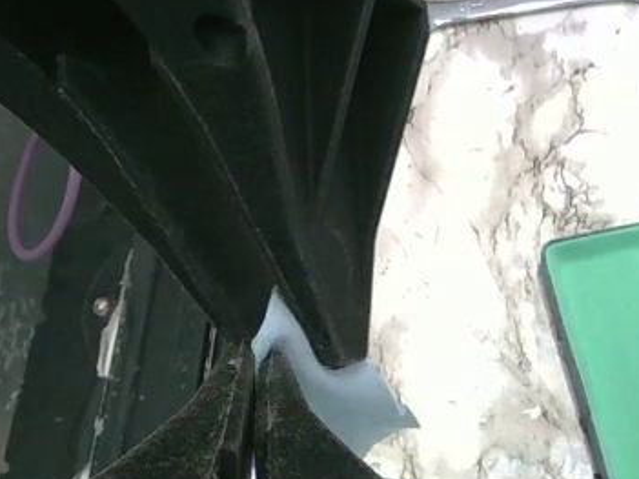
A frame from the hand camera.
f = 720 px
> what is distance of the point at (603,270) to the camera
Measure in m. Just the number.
0.415
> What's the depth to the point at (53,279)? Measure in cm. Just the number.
49.2
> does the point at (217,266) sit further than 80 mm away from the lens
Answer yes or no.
yes
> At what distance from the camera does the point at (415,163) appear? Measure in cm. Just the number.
47.9
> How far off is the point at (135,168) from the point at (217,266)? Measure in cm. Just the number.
2.8
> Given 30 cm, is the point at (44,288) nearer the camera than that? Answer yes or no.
no
